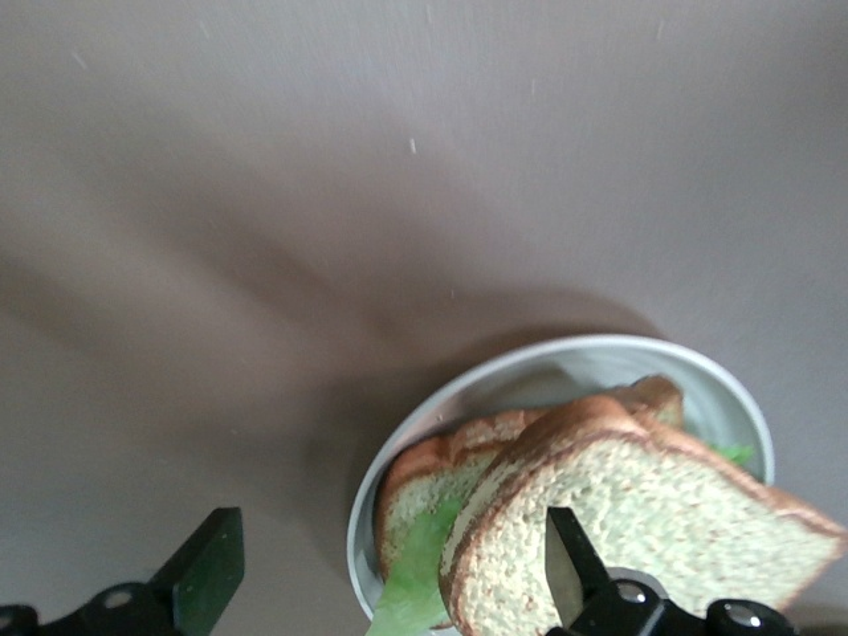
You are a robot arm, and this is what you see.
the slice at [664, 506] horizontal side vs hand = right
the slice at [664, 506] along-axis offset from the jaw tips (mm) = 13
